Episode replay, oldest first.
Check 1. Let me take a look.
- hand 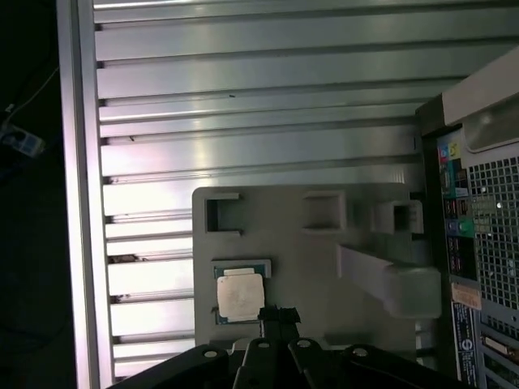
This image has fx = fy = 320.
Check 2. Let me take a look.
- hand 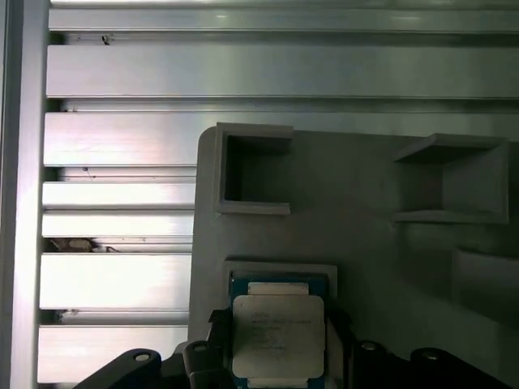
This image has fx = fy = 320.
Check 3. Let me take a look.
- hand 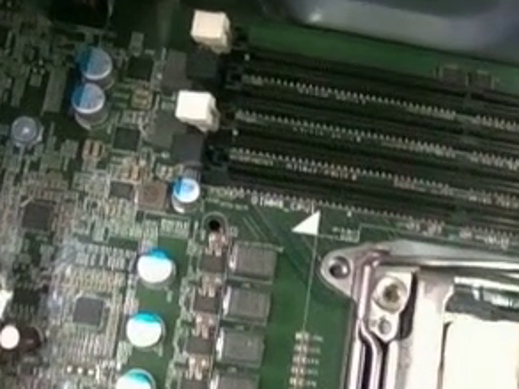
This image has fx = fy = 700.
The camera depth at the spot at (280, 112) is 18.3 cm.
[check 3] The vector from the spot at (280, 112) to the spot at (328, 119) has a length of 1.3 cm.
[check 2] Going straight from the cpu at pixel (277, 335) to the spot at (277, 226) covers 5.5 cm.
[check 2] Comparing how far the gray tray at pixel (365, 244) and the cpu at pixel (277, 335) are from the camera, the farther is the gray tray.
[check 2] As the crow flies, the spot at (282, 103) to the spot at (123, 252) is 12.4 cm.
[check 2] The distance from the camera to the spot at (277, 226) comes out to 17.3 cm.
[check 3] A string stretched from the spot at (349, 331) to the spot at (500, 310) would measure 3.8 cm.
